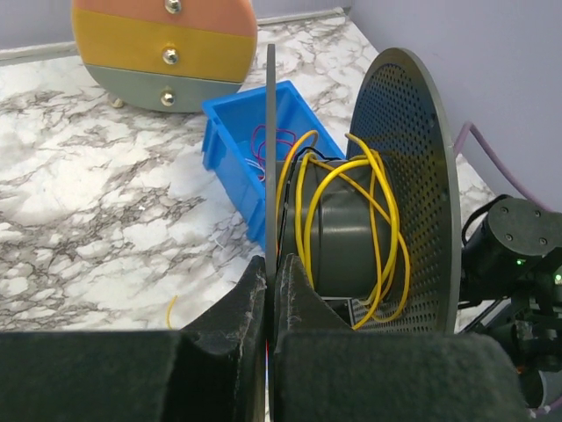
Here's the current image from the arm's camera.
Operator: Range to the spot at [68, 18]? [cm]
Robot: 62.6
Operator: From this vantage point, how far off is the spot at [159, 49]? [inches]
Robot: 20.2
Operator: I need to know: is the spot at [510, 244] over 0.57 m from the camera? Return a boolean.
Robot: False
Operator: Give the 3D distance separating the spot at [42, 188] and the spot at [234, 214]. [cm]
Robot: 26.1
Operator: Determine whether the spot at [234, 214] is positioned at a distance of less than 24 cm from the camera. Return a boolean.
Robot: False
